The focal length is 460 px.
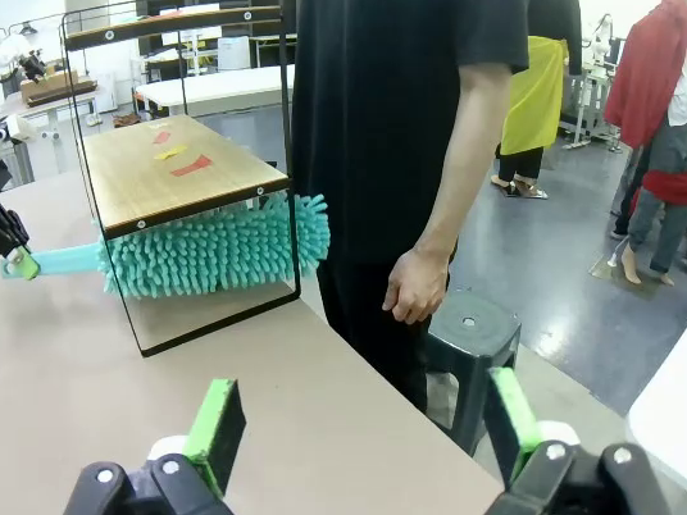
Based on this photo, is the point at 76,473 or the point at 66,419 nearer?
the point at 76,473

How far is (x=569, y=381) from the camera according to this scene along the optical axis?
1.518 m

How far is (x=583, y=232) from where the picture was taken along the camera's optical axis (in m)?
2.555

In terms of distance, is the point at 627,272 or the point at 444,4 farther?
the point at 627,272

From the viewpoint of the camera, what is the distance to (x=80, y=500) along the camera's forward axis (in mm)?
80

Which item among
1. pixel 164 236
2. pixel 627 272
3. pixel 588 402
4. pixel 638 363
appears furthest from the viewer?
pixel 627 272

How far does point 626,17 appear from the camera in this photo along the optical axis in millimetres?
4371

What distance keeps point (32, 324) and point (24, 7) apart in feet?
21.983

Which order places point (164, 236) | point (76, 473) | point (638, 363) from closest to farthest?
point (76, 473) → point (164, 236) → point (638, 363)

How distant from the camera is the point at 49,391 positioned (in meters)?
0.422

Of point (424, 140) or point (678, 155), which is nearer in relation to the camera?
point (424, 140)

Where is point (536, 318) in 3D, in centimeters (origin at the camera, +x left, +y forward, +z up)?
(-83.0, 186.5, -26.4)

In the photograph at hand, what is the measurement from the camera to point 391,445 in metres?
0.390

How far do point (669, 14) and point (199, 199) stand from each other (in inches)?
85.36

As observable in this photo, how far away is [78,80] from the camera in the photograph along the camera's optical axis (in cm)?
221.2

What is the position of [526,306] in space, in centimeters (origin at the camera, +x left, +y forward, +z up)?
(-80.9, 193.6, -22.0)

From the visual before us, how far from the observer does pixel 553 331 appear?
177.9 centimetres

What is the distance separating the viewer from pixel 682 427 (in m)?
0.369

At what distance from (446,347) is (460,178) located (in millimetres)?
712

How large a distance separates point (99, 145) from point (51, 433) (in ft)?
1.460

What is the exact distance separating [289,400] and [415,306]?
9.55 inches

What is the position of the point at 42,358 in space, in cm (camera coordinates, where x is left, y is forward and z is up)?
(36.1, 46.5, -12.2)

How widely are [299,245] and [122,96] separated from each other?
6607mm
